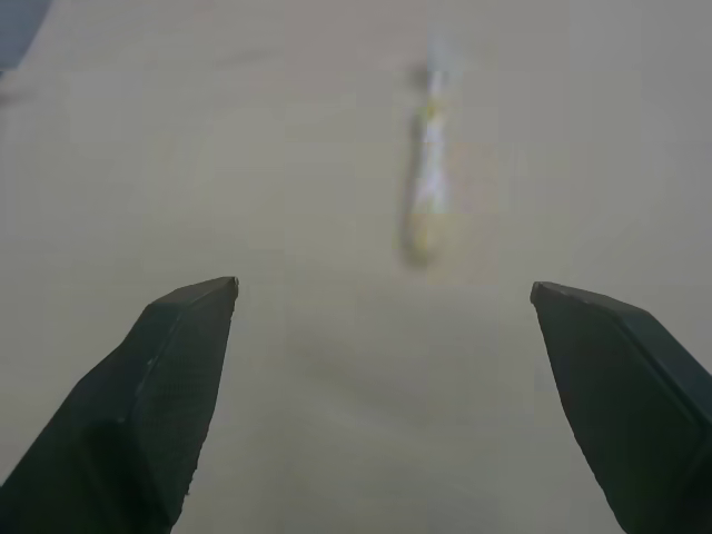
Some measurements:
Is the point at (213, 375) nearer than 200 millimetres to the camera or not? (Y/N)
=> Y
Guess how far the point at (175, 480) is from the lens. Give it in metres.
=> 0.067 metres
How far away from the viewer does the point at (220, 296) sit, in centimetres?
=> 9.1 centimetres
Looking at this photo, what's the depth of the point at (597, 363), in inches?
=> 2.9 inches
